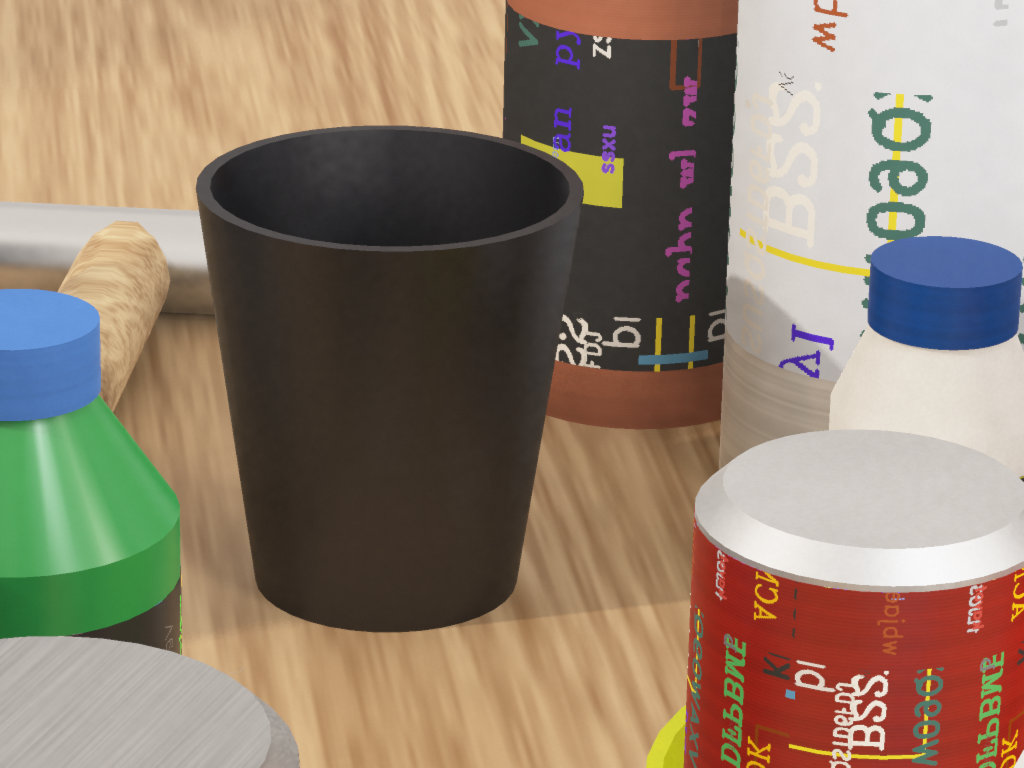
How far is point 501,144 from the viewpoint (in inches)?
34.56

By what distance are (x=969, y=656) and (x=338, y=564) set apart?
29.0 cm

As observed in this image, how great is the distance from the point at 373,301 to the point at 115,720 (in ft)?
0.841

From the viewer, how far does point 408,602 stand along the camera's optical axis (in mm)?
854

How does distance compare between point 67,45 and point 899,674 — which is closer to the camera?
point 899,674

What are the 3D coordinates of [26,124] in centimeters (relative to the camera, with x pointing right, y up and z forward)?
(-14.2, 7.6, 117.4)

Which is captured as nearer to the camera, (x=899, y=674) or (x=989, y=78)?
(x=899, y=674)

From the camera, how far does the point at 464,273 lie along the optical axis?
2.684ft

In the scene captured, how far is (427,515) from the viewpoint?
844 millimetres

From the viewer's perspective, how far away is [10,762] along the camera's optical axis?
558 millimetres

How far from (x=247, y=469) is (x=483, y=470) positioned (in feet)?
0.171

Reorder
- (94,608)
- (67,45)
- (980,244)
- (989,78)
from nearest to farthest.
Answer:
(94,608), (980,244), (989,78), (67,45)

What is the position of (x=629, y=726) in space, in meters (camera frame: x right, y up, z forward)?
(0.024, -0.070, 0.818)

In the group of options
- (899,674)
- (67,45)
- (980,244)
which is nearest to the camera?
(899,674)

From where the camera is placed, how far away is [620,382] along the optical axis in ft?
3.156

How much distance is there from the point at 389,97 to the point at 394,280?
1.300ft

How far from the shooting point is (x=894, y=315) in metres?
0.786

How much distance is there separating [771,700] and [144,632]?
0.154 meters

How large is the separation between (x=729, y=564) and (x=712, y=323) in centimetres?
38.1

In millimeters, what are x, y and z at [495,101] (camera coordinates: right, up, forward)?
(-5, 85, 1204)

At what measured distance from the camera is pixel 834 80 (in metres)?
0.865

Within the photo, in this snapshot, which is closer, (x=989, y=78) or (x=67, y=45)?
(x=989, y=78)

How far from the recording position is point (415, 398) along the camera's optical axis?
2.721 ft
